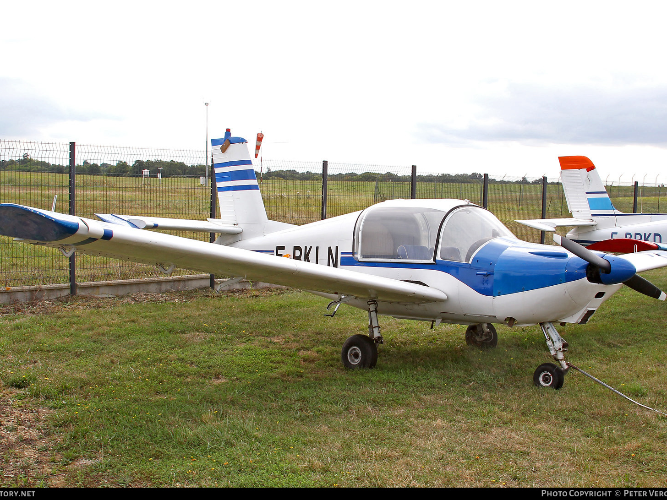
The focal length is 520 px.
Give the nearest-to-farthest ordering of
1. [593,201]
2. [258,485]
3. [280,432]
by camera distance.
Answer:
[258,485] → [280,432] → [593,201]

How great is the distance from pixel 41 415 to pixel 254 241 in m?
3.59

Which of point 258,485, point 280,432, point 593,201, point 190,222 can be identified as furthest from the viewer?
point 593,201

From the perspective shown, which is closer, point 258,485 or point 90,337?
point 258,485

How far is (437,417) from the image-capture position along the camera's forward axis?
14.5 feet

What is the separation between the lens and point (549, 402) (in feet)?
15.4

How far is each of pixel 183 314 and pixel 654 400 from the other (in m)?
6.35

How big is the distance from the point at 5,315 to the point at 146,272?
8.50 ft

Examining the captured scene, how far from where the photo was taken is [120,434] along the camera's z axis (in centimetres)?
396

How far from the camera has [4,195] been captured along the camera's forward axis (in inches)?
329

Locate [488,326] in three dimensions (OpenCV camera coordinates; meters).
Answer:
(1.97, 0.97, 6.58)

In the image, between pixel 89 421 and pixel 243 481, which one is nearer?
pixel 243 481

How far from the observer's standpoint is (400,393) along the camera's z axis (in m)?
5.03

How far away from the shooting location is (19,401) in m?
4.56

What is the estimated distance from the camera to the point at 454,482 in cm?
333

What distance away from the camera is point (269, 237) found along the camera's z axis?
23.4 ft

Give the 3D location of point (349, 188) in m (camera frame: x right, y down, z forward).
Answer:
(0.35, -1.37, 11.51)

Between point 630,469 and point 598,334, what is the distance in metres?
4.26

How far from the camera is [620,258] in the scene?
474cm

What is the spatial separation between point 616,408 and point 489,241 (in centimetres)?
199

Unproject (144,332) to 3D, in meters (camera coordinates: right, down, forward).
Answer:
(-2.58, 1.12, 7.07)

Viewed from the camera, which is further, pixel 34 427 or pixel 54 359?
pixel 54 359

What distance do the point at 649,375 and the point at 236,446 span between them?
444cm
